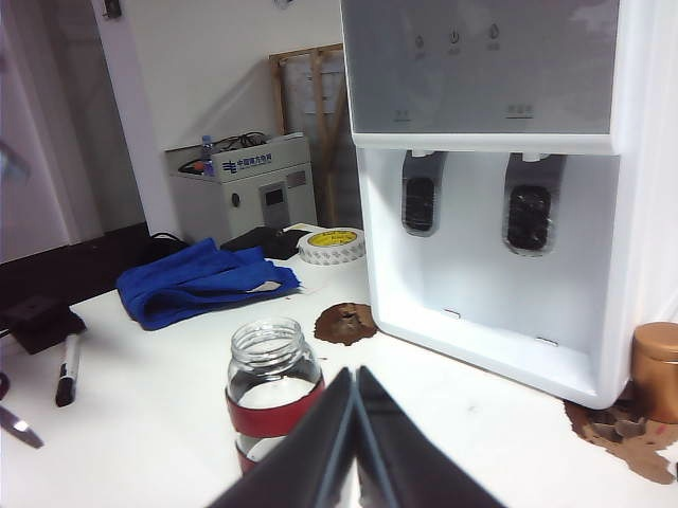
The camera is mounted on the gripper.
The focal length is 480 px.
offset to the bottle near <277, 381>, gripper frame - Left 3 cm, down 13 cm, forward 14 cm
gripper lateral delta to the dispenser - Right 13 cm
